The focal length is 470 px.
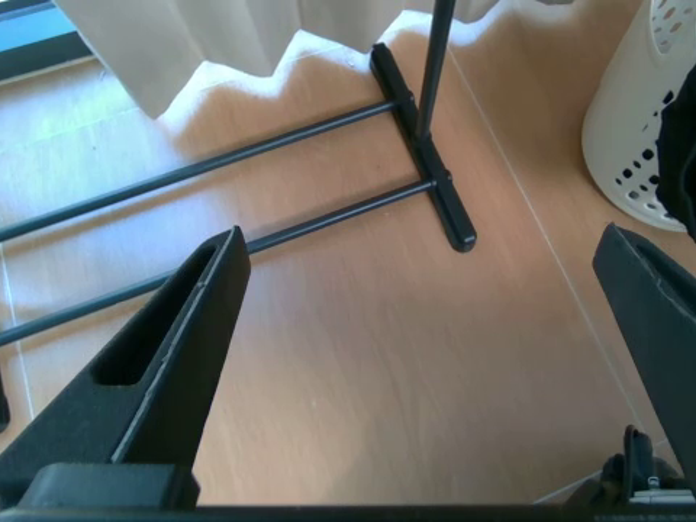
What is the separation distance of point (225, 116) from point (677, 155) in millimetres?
698

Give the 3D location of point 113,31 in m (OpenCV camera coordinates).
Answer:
(-0.312, -0.308, 0.664)

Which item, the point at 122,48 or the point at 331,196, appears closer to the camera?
the point at 122,48

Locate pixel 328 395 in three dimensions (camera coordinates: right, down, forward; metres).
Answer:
(-0.028, 0.200, 0.713)

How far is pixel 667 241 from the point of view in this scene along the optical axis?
2.455 feet

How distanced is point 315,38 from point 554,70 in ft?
1.48

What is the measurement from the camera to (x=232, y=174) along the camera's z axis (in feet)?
2.71

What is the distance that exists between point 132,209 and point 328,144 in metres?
0.34

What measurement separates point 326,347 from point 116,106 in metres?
0.57

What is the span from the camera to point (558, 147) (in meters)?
0.82

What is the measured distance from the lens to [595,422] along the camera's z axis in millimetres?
678

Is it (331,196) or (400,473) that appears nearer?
(400,473)

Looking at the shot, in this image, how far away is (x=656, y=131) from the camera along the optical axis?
574mm

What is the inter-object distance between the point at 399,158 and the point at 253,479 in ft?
1.81

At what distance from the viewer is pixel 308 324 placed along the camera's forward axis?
747 mm

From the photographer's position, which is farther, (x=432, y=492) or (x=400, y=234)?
(x=400, y=234)

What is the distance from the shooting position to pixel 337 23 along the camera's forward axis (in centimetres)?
81.1

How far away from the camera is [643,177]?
65.7cm

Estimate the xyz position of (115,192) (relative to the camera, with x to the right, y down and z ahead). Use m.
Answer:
(-0.372, -0.111, 0.798)

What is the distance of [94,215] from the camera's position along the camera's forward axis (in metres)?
0.82

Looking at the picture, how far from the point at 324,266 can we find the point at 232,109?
13.19 inches
